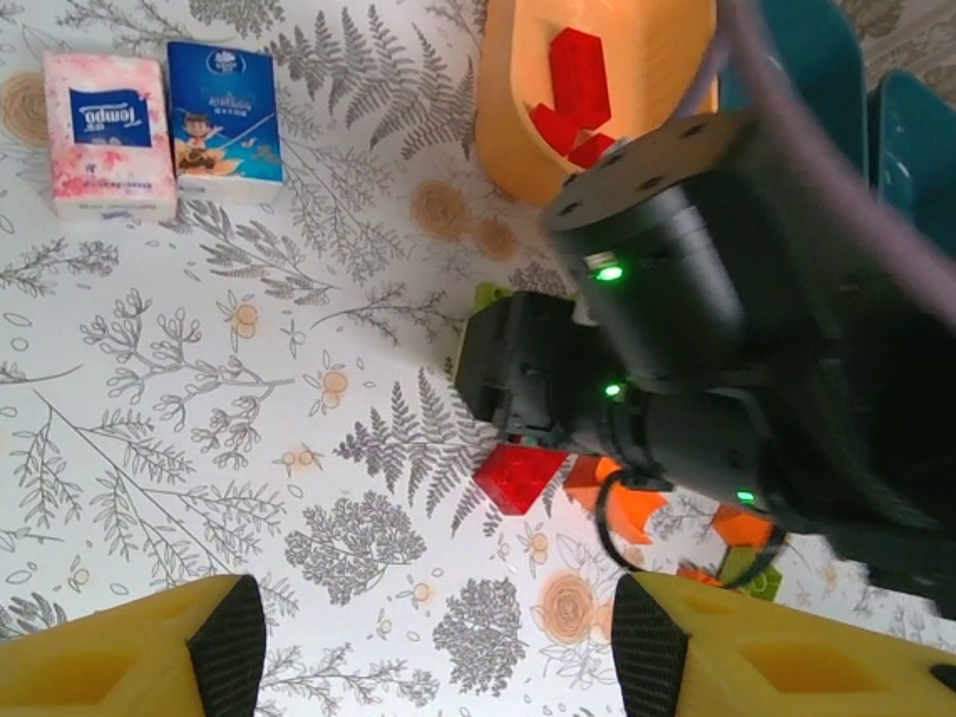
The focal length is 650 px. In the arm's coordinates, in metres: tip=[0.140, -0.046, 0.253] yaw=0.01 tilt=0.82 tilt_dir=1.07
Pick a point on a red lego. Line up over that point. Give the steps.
Red lego: at (514, 473)
Spot straight below the gripper: (196, 548)
Offset right in the image ≈ 0.166 m
Offset up in the image ≈ 0.037 m
Image right, in the arm's axes = (cos(yaw), sin(yaw)) = (cos(0.01), sin(0.01)) = (1.000, 0.010)
Image up, in the arm's axes = (-sin(yaw), cos(yaw)) = (-0.010, 1.000)
Move = offset right × image right + offset up × image up = 0.166 × (1.000, 0.010) + 0.037 × (-0.010, 1.000) = (0.166, 0.039) m
New position = tip + move = (0.140, -0.046) + (0.166, 0.039) = (0.306, -0.007) m
Length of the move = √(0.166² + 0.039²) = 0.171 m
Lined up before moving (within 0.02 m)? 0.171 ≥ 0.02, so no
